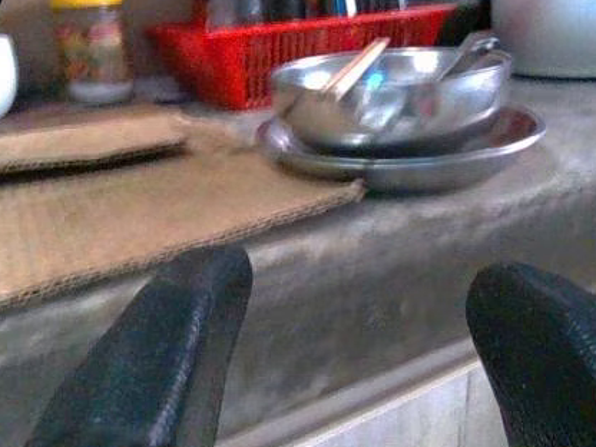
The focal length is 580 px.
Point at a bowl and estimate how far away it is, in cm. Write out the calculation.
Position in the image: (397, 112)
Edges: (273, 108), (502, 95)
Size in the image = √((502 − 273)² + (108 − 95)²) = 229 px
Physical size ≈ 12.6 cm
Distance from the camera = focal length × physical size / size in the image = 580 × 12.6 / 229 = 31.9 cm
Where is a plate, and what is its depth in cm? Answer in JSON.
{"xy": [470, 172], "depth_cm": 31.1}
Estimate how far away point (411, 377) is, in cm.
31.2
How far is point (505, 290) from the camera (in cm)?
9.2
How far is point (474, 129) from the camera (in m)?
0.313
